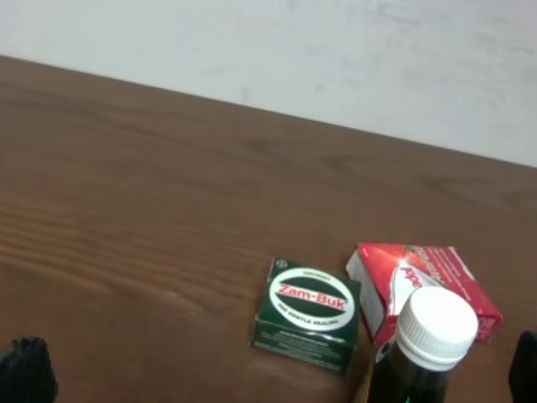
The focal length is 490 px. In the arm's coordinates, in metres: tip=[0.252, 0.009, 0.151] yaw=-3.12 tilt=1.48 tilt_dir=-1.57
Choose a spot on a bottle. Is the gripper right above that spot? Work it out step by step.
Bottle: at (397, 400)
Going straight down, the gripper lands: below the image
Error right in the image ~ 0.074 m
Error up in the image ~ 0.062 m
Image right, in the arm's axes = (cos(yaw), sin(yaw)) = (cos(-3.12), sin(-3.12)) = (-1.000, -0.022)
Image up, in the arm's axes = (-sin(yaw), cos(yaw)) = (0.022, -1.000)
Move = error right * image right + error up * image up = 0.074 * (-1.000, -0.022) + 0.062 * (0.022, -1.000) = (-0.073, -0.064) m
New position = tip + move = (0.252, 0.009) + (-0.073, -0.064) = (0.179, -0.055) m
Length of the move = sqrt((-0.073)**2 + (-0.064)**2) = 0.097 m
Lined up (within 0.02 m)? 0.097 >= 0.02, so no
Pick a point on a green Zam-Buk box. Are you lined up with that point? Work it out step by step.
Green Zam-Buk box: at (308, 314)
Going straight down, the gripper lands: below the image
Error right in the image ~ 0.052 m
Error up in the image ~ 0.149 m
Image right, in the arm's axes = (cos(yaw), sin(yaw)) = (cos(-3.12), sin(-3.12)) = (-1.000, -0.022)
Image up, in the arm's axes = (-sin(yaw), cos(yaw)) = (0.022, -1.000)
Move = error right * image right + error up * image up = 0.052 * (-1.000, -0.022) + 0.149 * (0.022, -1.000) = (-0.049, -0.150) m
New position = tip + move = (0.252, 0.009) + (-0.049, -0.150) = (0.203, -0.141) m
Length of the move = sqrt((-0.049)**2 + (-0.150)**2) = 0.158 m
Lined up (within 0.02 m)? 0.158 >= 0.02, so no
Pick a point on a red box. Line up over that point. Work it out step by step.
Red box: at (394, 267)
Going straight down, the gripper lands: below the image
Error right in the image ~ 0.114 m
Error up in the image ~ 0.194 m
Image right, in the arm's axes = (cos(yaw), sin(yaw)) = (cos(-3.12), sin(-3.12)) = (-1.000, -0.022)
Image up, in the arm's axes = (-sin(yaw), cos(yaw)) = (0.022, -1.000)
Move = error right * image right + error up * image up = 0.114 * (-1.000, -0.022) + 0.194 * (0.022, -1.000) = (-0.110, -0.197) m
New position = tip + move = (0.252, 0.009) + (-0.110, -0.197) = (0.142, -0.188) m
Length of the move = sqrt((-0.110)**2 + (-0.197)**2) = 0.226 m
Lined up to begin with (within 0.02 m)? 0.226 >= 0.02, so no
